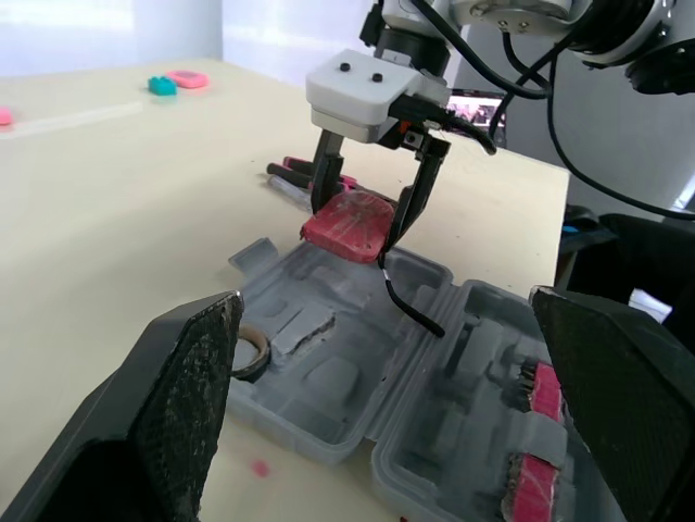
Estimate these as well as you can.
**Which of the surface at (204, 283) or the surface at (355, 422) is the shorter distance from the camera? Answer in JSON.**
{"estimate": "surface at (355, 422)"}

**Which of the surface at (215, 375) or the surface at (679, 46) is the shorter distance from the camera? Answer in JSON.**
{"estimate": "surface at (215, 375)"}

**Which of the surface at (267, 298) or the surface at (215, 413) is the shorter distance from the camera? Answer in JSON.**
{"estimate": "surface at (215, 413)"}

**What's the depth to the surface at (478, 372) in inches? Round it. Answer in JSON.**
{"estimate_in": 10}

